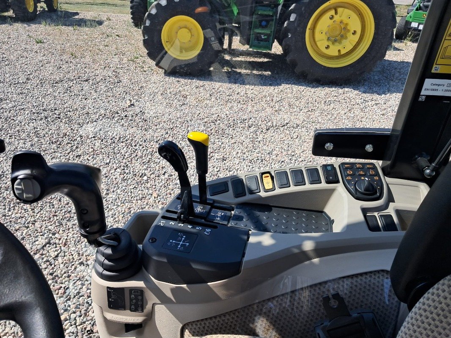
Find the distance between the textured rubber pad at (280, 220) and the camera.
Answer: 125 centimetres
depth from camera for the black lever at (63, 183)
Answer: 84 centimetres
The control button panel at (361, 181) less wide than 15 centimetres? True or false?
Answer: true
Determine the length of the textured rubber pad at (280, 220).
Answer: 23 centimetres
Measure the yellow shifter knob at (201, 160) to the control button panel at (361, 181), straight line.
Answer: 37 centimetres
